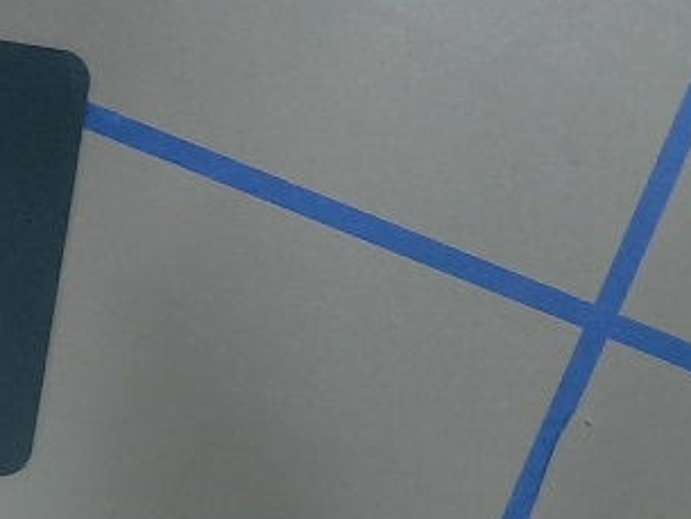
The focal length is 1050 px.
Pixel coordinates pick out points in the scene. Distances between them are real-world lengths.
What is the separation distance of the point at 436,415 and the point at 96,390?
0.430ft

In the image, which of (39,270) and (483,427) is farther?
(483,427)

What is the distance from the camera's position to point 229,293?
0.398 metres

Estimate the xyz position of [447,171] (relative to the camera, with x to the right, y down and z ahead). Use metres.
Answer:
(0.038, -0.034, 0.406)

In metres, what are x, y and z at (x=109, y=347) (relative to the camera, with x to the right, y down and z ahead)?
(-0.090, 0.034, 0.393)

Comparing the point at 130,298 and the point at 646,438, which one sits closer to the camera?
the point at 130,298

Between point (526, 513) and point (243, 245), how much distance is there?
0.494 ft

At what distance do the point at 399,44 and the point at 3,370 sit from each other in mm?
195

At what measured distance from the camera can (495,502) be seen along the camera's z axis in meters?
0.418

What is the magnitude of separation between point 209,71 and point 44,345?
0.122 meters

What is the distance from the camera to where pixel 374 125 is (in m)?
0.401

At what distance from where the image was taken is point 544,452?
0.419 m

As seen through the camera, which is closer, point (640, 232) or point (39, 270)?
point (39, 270)

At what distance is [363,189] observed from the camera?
1.321ft

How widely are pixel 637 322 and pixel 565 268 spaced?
35 mm

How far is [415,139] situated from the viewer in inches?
15.90

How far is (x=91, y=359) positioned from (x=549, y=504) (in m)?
0.185

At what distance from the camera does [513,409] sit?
0.416 meters

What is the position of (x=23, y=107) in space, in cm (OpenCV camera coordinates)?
(-12.1, -5.7, 38.2)

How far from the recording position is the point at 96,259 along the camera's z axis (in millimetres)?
390

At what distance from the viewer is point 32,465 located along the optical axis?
39.2cm
